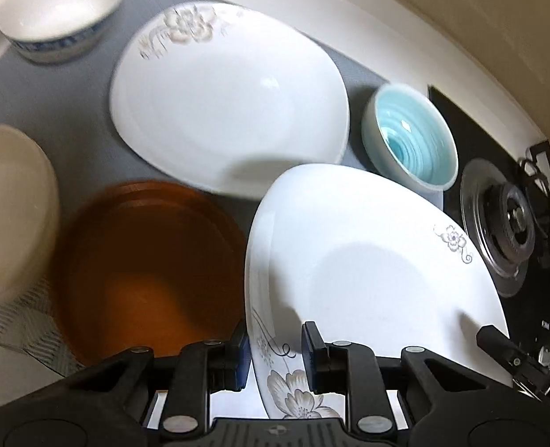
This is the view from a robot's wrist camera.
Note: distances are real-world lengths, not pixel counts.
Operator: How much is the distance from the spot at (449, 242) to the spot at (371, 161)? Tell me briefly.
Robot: The distance is about 135 mm.
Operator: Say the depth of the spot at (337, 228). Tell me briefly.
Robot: Its depth is about 197 mm.
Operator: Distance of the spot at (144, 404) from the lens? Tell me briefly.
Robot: The camera is 71 mm from the spot at (144, 404).
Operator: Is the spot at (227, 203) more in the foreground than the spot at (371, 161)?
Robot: yes
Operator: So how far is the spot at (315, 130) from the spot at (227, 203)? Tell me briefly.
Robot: Around 105 mm, point to point.
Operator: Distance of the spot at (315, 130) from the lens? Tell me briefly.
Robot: Roughly 287 mm from the viewpoint.
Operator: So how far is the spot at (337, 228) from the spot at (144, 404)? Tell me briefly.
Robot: About 151 mm, straight-line.
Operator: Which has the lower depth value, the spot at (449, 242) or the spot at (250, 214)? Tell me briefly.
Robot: It's the spot at (449, 242).
